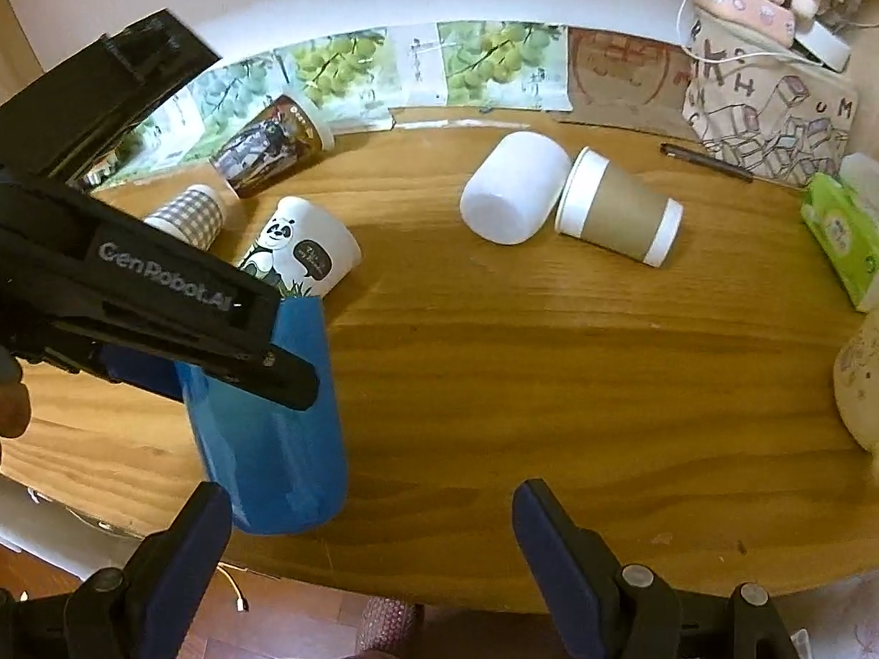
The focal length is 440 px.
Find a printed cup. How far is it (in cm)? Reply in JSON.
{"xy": [288, 131], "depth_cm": 38.1}
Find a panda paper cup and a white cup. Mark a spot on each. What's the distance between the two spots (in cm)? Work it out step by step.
Panda paper cup: pixel (304, 248), depth ≈ 26.8 cm
White cup: pixel (512, 193), depth ≈ 27.5 cm
Offset across the image ≈ 14.4 cm
Depth offset = 27.5 − 26.8 = 0.7 cm
Straight-line distance = √(offset across the image² + depth offset²) = √(14.4² + 0.7²) = 14.4 cm
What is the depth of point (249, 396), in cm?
17.0
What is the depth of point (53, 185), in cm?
6.5
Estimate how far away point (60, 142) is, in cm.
7.7
